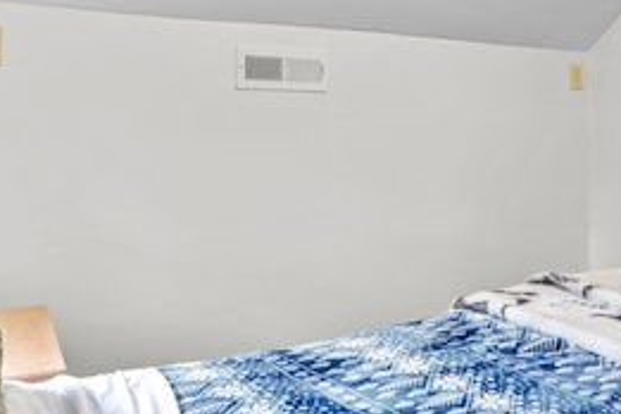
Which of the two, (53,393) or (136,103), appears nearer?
(53,393)

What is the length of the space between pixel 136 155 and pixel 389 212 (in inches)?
42.8

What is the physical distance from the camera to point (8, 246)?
8.01 feet

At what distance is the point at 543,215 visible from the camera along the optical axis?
3.57 metres

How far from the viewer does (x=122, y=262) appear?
2.62m

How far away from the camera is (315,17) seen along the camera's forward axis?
2828mm

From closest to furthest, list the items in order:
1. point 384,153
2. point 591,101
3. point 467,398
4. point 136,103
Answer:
point 467,398 → point 136,103 → point 384,153 → point 591,101

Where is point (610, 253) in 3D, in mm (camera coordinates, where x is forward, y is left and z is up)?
(3645, -1536, -238)

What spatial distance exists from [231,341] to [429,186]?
106cm

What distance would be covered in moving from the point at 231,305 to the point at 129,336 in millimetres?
372

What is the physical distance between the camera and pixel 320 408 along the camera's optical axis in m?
1.39

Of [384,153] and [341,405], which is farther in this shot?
[384,153]

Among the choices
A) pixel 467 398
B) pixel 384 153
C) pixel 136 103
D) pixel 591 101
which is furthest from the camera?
pixel 591 101

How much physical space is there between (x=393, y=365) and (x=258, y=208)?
4.39 feet

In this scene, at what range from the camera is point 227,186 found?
9.10ft

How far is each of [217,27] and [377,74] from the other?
0.71 m

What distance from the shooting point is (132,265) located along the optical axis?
264cm

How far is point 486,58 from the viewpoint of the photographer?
3.31 m

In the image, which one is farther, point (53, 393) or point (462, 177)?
point (462, 177)

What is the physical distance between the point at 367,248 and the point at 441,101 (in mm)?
731

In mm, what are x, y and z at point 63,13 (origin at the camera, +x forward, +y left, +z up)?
(2432, 781, 629)

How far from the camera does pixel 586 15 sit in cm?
338

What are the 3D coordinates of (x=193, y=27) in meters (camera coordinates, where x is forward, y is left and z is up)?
(2.65, 0.41, 0.65)
